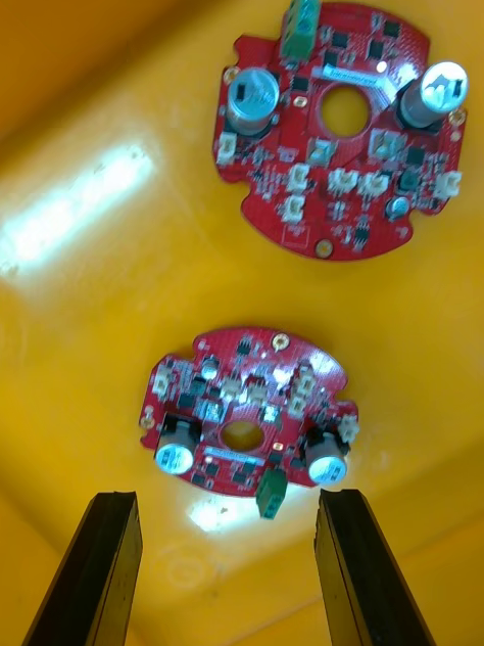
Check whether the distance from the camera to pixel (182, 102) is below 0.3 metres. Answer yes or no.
yes
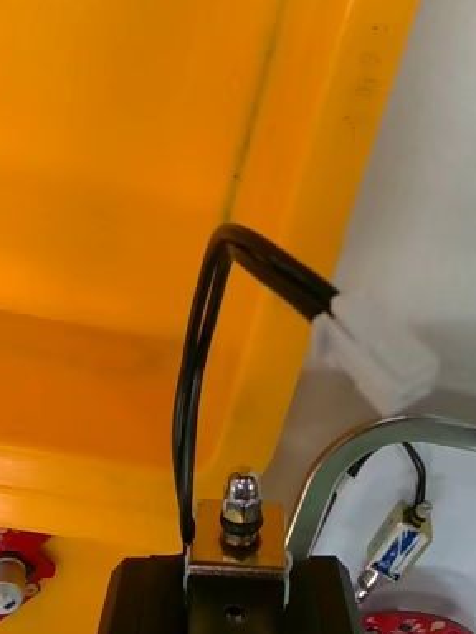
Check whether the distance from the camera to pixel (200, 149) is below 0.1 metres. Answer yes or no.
no
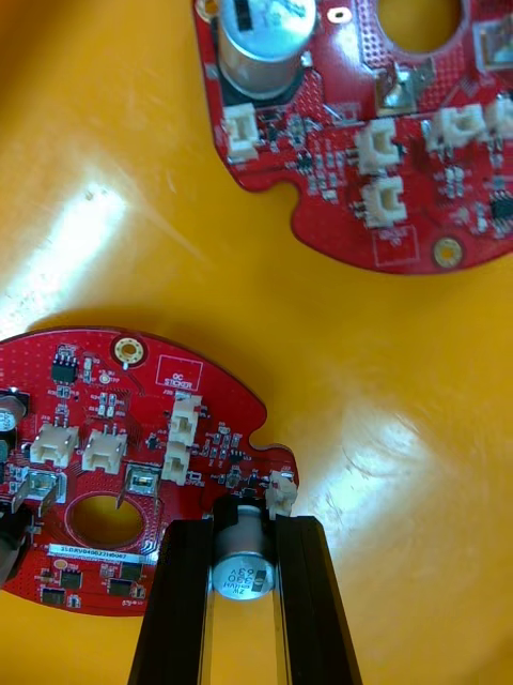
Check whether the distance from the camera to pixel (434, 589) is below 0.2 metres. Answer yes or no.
yes
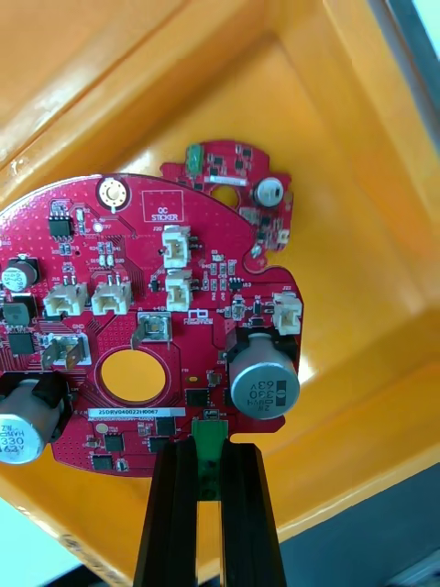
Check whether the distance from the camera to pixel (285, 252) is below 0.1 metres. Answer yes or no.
no
